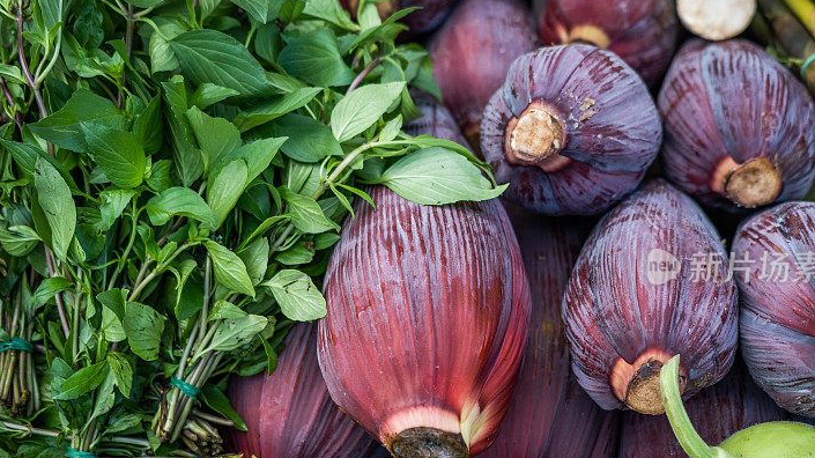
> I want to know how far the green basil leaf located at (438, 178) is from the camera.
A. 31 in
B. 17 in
B
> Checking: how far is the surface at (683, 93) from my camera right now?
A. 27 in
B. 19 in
B
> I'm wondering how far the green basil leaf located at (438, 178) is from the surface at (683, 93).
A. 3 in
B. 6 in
B
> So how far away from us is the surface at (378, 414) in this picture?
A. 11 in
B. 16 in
B
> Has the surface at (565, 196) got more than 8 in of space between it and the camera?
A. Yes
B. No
A
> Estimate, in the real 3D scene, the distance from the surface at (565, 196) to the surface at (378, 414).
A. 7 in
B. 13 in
A
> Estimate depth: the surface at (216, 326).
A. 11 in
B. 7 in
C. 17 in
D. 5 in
C
